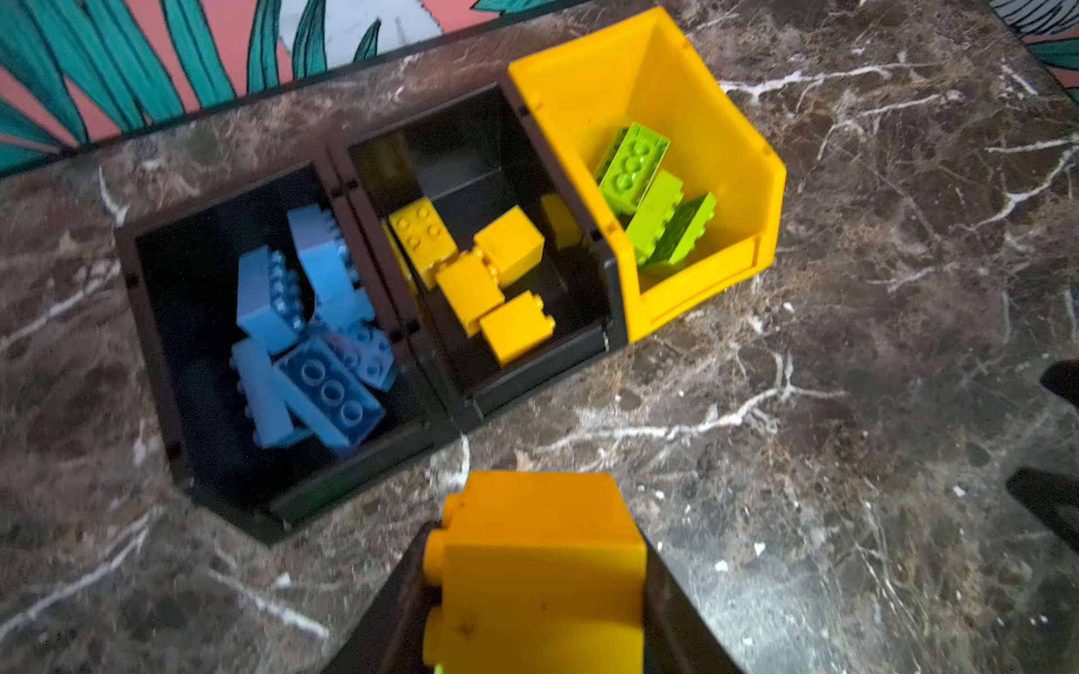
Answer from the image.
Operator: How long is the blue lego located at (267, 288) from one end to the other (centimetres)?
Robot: 6.7 cm
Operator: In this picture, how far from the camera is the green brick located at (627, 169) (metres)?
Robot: 0.277 m
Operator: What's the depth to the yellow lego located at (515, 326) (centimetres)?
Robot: 24.5 cm
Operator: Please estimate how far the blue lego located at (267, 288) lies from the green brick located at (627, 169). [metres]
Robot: 0.250 m
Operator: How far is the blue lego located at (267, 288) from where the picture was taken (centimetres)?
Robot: 22.9 cm
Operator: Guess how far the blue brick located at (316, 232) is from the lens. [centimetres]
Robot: 21.6 cm
